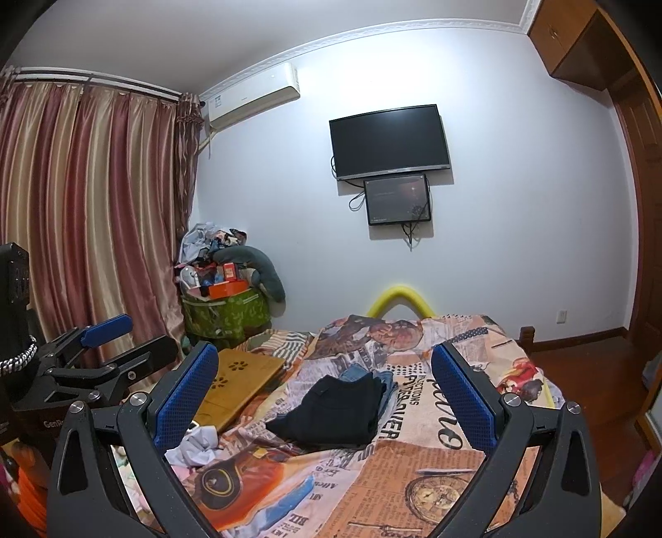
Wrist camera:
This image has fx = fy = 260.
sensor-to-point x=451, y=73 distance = 1.14 m.
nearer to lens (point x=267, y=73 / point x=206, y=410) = Point x=206, y=410.
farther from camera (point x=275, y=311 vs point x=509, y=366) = Point x=275, y=311.
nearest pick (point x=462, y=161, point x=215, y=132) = Point x=462, y=161.
